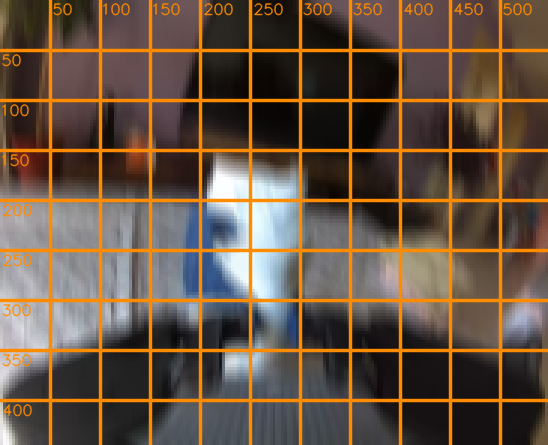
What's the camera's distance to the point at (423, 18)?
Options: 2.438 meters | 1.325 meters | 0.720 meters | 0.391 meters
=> 1.325 meters
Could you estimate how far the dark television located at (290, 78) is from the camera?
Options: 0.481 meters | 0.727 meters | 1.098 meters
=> 1.098 meters
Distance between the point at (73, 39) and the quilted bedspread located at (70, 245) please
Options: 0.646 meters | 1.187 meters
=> 1.187 meters
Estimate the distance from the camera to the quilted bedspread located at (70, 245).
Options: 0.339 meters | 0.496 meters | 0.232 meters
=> 0.339 meters
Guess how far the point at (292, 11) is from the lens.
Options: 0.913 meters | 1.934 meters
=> 0.913 meters
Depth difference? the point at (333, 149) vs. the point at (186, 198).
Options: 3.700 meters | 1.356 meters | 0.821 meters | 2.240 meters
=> 0.821 meters
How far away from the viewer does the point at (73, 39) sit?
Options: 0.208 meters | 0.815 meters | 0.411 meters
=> 0.815 meters
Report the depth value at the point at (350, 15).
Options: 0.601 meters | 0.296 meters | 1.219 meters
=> 1.219 meters
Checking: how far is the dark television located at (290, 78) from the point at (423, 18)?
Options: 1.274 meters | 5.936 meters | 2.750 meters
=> 1.274 meters
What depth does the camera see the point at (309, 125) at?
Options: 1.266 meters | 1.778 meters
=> 1.266 meters
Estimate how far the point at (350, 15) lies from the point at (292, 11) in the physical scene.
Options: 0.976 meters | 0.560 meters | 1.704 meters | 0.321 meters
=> 0.560 meters
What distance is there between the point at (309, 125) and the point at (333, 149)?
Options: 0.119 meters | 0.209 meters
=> 0.209 meters
